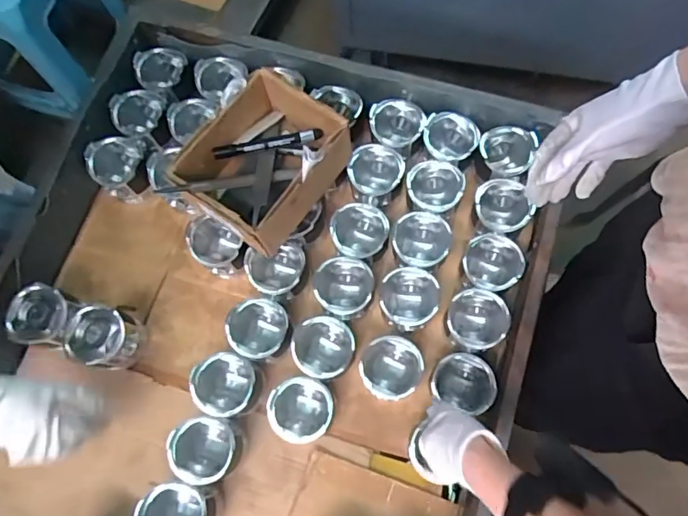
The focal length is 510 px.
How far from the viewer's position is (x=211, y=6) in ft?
4.85

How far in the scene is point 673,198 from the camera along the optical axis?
0.938ft

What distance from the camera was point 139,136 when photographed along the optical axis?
0.80m

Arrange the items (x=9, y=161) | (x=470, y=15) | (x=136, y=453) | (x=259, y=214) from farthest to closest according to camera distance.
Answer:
(x=9, y=161) > (x=470, y=15) > (x=136, y=453) > (x=259, y=214)

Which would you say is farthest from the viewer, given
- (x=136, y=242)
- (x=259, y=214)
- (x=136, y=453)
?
(x=136, y=242)

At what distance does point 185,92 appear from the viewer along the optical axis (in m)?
0.83

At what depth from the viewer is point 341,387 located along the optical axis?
28.51 inches

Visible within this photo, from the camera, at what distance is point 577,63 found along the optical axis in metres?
1.29

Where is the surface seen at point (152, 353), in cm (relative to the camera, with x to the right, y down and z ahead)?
(-27.9, 14.1, 76.2)

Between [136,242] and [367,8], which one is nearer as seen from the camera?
[136,242]

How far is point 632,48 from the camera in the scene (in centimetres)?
122.3

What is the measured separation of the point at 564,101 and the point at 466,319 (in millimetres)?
915

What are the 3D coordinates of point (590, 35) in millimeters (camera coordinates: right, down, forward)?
(600, -539, 1214)

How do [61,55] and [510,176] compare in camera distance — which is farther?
[61,55]

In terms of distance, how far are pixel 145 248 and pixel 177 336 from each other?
0.494 feet

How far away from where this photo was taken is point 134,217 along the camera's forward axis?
81.9 cm

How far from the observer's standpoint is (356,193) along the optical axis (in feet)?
2.52

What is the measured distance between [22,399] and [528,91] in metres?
1.31

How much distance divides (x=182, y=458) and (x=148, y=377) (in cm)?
13.7

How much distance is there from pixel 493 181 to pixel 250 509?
56.8cm

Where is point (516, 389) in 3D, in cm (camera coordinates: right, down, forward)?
(21.7, 16.6, 61.8)

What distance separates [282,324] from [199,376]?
12.8cm

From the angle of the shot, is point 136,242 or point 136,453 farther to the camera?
point 136,242
